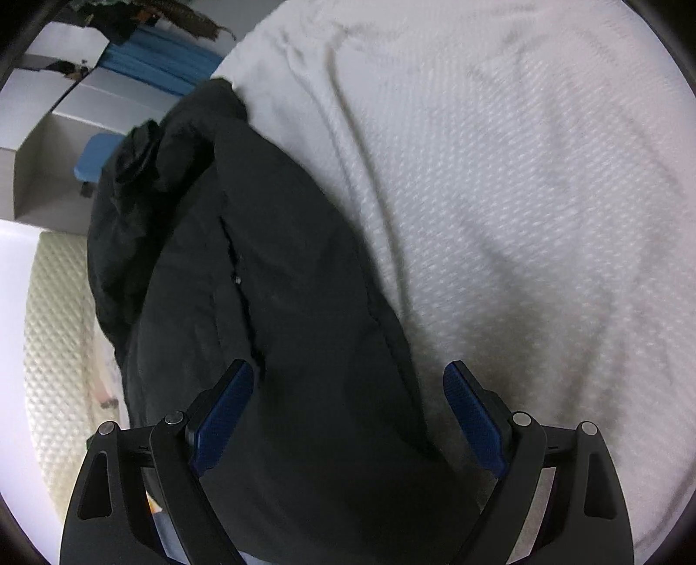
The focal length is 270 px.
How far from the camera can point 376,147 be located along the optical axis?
154 mm

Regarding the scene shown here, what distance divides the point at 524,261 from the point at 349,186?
0.354 feet

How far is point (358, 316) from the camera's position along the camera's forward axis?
5.17 inches

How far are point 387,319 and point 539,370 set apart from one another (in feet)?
0.258

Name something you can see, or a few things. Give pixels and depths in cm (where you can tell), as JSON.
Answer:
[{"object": "jacket", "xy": [260, 304], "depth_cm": 15.8}, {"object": "quilted cream headboard", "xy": [57, 347]}, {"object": "blue chair", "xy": [93, 160]}]

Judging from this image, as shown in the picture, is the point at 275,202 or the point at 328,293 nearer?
the point at 328,293

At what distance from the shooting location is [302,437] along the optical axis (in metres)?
0.119

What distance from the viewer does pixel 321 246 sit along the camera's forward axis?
14.4 cm

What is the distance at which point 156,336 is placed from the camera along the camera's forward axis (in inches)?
8.85

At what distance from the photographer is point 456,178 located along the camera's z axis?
124 millimetres

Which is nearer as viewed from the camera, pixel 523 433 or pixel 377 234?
pixel 523 433

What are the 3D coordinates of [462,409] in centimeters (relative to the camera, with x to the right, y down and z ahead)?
(4.4, 4.5, 8.8)

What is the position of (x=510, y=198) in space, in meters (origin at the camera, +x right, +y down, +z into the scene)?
(0.080, -0.046, 0.107)

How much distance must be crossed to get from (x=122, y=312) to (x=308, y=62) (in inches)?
17.26

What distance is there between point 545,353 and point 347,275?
0.344 feet

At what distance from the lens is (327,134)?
17.1cm

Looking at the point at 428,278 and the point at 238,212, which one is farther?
the point at 238,212

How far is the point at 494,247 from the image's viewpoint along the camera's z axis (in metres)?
0.110
